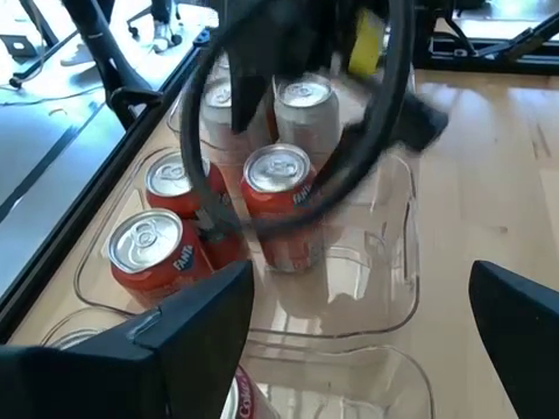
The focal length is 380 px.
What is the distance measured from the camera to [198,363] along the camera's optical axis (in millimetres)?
74

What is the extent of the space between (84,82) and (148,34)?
2.125 ft

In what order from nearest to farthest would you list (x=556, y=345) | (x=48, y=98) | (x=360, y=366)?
(x=556, y=345) < (x=360, y=366) < (x=48, y=98)

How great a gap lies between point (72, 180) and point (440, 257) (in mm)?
1930

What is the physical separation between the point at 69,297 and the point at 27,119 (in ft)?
7.770

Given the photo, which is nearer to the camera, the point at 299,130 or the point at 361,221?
the point at 299,130

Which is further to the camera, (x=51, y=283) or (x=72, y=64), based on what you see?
(x=72, y=64)

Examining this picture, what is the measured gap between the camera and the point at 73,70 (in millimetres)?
2638

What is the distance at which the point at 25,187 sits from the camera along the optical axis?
193.2 centimetres

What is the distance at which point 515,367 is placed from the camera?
78mm

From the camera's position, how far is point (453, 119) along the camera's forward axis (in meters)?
0.511

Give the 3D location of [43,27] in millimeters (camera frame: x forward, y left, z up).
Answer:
(2839, 1663, 1294)

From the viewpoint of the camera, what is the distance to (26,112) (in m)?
2.378

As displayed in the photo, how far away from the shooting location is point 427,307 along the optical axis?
344 mm

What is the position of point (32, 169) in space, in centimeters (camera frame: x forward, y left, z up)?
(201.6, 124.0, 20.2)

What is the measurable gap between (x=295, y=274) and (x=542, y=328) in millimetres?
323

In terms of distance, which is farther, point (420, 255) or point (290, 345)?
point (420, 255)

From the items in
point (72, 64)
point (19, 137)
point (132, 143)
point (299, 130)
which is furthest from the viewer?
point (72, 64)

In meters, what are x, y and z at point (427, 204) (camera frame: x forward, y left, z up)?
(0.422, -0.172, 0.006)

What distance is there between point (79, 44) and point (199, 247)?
315.0 cm

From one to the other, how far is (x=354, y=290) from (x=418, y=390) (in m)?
0.105

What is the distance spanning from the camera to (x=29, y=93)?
2518 millimetres

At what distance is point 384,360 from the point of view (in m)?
0.320
